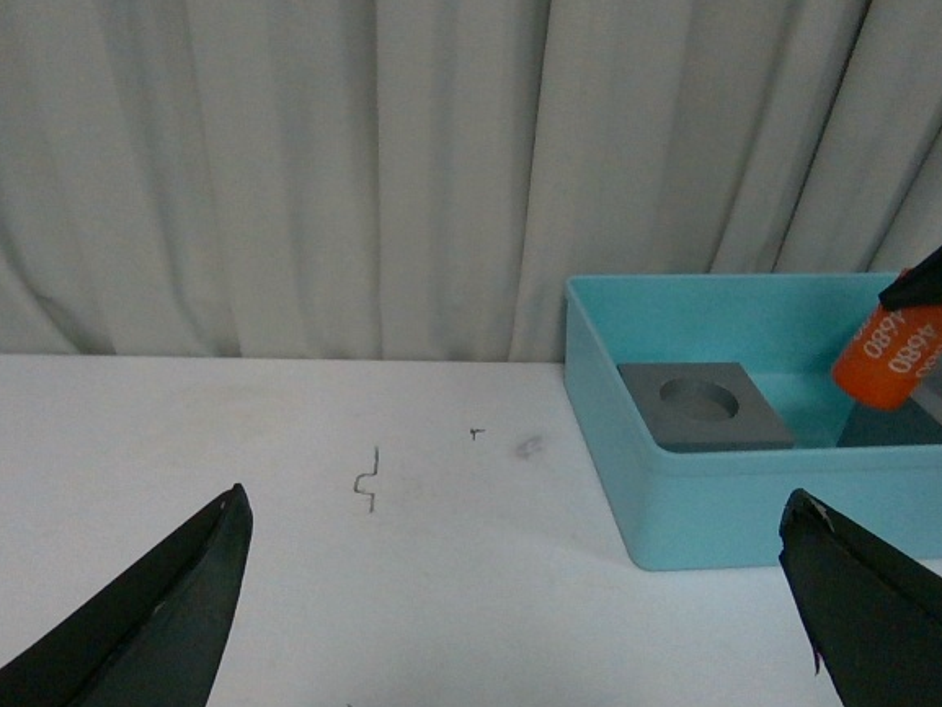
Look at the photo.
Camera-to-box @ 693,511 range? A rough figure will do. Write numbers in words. thirty-eight centimetres
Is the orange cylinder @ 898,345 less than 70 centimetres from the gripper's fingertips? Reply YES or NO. YES
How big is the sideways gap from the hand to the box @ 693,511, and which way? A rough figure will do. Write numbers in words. fourteen centimetres to the right
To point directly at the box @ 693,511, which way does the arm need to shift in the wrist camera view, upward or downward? down
